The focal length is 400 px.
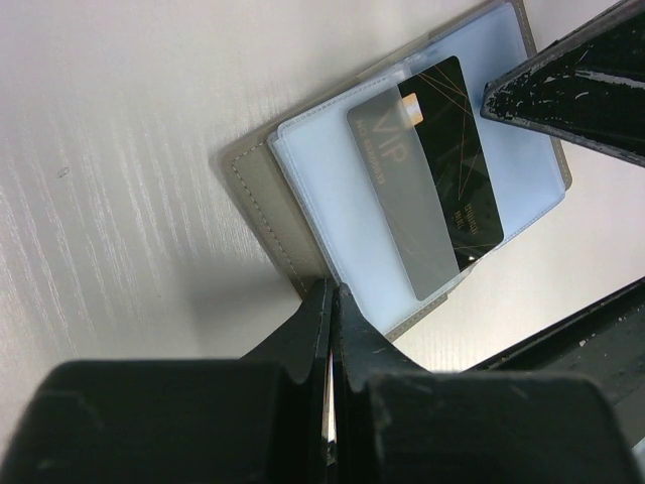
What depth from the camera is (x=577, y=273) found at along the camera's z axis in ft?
0.79

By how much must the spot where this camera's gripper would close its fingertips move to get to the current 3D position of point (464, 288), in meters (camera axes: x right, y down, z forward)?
(0.066, 0.004, 0.044)

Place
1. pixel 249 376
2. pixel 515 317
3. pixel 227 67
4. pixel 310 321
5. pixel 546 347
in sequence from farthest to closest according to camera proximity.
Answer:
pixel 546 347, pixel 515 317, pixel 227 67, pixel 310 321, pixel 249 376

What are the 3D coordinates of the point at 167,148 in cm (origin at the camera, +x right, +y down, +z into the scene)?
(-4.8, -2.8, 11.9)

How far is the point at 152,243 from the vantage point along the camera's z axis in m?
0.12

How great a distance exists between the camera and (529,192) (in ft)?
0.63

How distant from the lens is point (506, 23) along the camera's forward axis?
0.17m

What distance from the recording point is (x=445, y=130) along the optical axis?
154mm

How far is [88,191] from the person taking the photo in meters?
0.11

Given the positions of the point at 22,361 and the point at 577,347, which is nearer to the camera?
the point at 22,361

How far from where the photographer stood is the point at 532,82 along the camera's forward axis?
0.486 feet

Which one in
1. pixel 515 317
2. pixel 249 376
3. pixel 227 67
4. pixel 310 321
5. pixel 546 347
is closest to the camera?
pixel 249 376

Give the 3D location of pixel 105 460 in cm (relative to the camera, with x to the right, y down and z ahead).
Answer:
(-1.7, 1.6, 2.9)

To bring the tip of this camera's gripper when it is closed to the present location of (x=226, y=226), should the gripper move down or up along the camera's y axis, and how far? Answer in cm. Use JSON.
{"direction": "up", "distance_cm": 2.5}

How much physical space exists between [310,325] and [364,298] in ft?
0.19

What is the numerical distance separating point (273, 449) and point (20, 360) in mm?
112

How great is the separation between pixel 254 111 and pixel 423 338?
4.94 inches

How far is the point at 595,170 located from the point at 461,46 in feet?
0.43

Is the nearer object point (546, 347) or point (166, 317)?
point (166, 317)

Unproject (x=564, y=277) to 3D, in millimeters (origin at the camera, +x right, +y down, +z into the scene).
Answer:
(143, 21, 235)

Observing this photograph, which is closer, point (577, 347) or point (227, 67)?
point (227, 67)

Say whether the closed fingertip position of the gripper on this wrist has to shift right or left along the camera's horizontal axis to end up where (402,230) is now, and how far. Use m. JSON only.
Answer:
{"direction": "right", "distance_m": 0.029}

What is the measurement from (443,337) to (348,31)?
141 millimetres

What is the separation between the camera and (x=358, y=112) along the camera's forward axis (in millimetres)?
138

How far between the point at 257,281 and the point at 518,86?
0.410 feet

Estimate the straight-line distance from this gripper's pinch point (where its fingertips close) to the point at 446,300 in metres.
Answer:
0.07

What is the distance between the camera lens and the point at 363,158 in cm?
14.2
